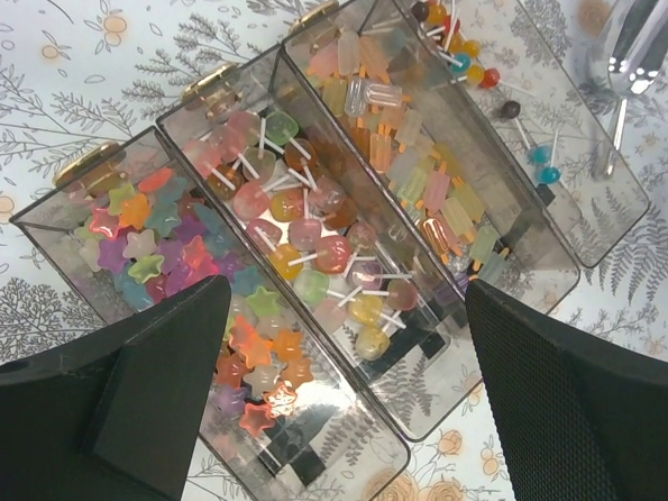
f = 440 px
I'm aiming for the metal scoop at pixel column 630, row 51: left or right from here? right
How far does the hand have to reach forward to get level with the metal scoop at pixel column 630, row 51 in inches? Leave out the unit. 9.8
